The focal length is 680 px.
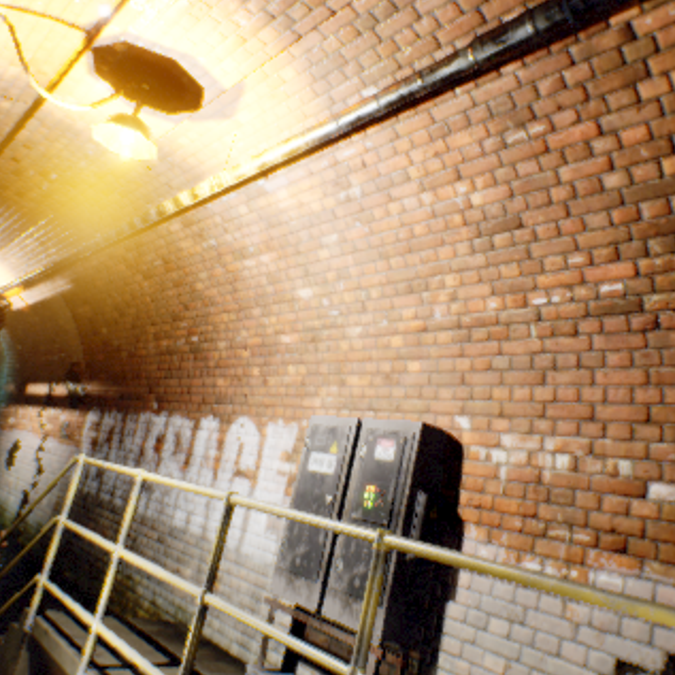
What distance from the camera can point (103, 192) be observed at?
7.04 metres

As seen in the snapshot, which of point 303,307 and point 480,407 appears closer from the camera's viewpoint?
point 480,407

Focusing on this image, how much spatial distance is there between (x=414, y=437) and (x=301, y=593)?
1.38 metres

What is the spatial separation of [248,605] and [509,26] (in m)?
4.77

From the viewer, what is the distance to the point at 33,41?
15.0 feet

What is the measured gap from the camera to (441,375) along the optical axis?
15.1 ft

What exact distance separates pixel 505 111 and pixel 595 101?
50 cm

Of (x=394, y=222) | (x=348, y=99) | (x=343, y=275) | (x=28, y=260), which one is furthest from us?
(x=28, y=260)

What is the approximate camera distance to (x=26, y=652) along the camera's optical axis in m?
5.40

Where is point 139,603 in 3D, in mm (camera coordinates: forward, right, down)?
(7191, -2032, 2725)

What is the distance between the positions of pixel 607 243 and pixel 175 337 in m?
5.52

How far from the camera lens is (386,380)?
16.5 ft

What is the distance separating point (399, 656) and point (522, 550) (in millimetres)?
1044

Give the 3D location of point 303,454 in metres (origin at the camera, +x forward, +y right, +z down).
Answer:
(5.23, -0.25, 0.88)

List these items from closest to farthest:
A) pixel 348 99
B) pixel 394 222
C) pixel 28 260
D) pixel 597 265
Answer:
pixel 597 265 < pixel 348 99 < pixel 394 222 < pixel 28 260

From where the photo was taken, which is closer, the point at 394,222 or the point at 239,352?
the point at 394,222

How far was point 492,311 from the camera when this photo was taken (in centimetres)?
421

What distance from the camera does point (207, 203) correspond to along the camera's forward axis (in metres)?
6.12

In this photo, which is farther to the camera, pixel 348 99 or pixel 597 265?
pixel 348 99

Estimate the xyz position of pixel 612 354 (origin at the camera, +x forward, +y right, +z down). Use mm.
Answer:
(3596, 1462, 84)

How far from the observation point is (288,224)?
5.52 meters

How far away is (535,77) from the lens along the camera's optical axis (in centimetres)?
338

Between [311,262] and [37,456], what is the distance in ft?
26.8
